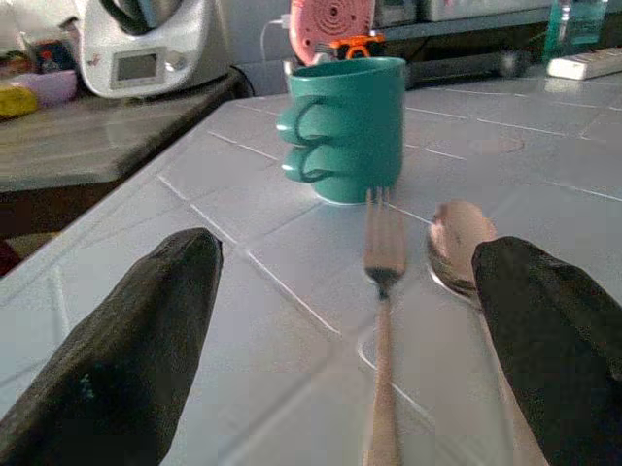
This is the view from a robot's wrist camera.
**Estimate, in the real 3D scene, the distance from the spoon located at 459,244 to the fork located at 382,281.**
The actual distance between the spoon located at 459,244 and the fork located at 382,281 is close to 4.4 centimeters.

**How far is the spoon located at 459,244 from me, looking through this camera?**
As far as I can tell, the spoon located at 459,244 is 20.5 centimeters from the camera.

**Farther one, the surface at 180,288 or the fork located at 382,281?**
Of the surface at 180,288 and the fork located at 382,281, the more remote from the camera is the fork located at 382,281.

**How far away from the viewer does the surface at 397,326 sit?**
The distance between the lens and the surface at 397,326 is 18.1 centimeters.

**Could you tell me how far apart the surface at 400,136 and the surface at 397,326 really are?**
The actual distance between the surface at 400,136 and the surface at 397,326 is close to 14.3 centimeters.

